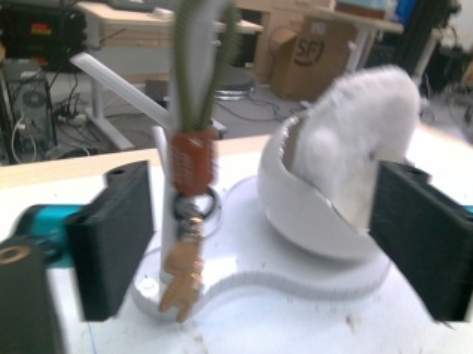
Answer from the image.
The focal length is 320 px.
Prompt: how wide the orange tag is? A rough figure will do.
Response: 2 cm

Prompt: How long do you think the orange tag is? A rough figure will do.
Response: 3 cm

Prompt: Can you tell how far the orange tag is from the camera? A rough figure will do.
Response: 16 cm

